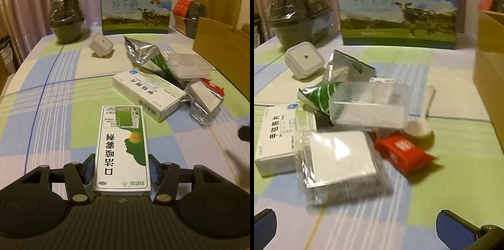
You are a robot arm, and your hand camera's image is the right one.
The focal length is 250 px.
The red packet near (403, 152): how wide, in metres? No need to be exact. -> Around 0.03 metres across.
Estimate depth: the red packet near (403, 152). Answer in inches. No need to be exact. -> I'd say 9 inches.
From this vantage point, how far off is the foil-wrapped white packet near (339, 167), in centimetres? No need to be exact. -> About 21 centimetres from the camera.
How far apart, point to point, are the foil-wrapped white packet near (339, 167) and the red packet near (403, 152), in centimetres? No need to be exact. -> ~6 centimetres
